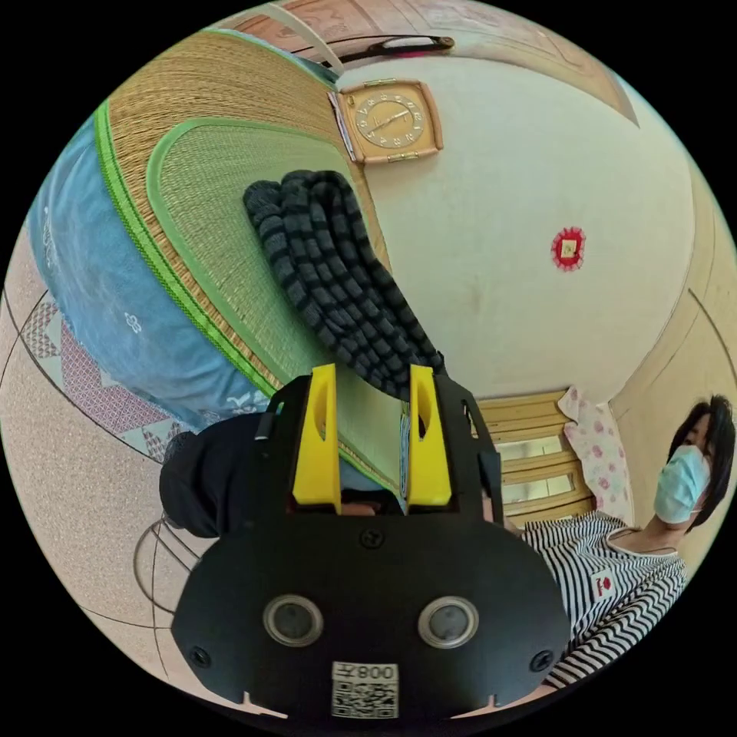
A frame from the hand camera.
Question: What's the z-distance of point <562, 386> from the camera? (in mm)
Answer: 2021

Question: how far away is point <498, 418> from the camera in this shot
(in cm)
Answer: 216.4

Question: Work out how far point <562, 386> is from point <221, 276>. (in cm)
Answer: 311.7

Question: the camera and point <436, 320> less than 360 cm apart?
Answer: Yes.

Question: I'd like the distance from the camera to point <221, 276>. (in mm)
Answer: 197

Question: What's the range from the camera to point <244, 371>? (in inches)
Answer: 9.1

